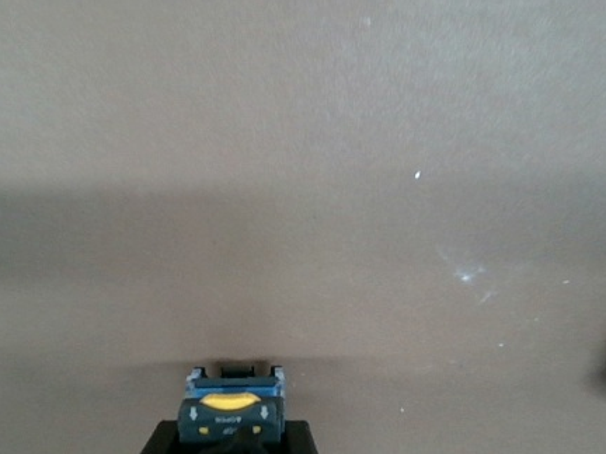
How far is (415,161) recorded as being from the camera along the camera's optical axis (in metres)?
0.179

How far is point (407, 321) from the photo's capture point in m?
0.187

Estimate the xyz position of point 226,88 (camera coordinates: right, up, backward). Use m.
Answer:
(-0.024, 0.043, -0.168)

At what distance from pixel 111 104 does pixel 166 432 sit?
0.099 meters

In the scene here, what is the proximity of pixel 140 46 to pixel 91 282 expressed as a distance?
7.6 centimetres

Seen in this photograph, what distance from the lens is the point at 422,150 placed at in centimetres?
17.9

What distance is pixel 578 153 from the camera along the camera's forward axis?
186 millimetres

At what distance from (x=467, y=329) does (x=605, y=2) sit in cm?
11.4

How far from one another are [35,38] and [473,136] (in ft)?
0.457

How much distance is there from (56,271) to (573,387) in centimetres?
18.4

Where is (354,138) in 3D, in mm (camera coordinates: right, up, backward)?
(16, 28, -176)

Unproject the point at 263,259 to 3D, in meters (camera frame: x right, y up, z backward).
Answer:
(-0.013, -0.011, -0.178)

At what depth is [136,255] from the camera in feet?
0.567

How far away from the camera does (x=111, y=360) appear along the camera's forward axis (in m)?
0.177

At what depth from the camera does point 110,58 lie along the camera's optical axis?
16.3cm

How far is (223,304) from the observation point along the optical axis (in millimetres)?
179

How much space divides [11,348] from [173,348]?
53 mm

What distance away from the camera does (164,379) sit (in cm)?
18.0

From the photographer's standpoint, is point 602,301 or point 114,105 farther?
point 602,301

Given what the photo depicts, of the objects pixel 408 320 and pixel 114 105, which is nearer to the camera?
pixel 114 105
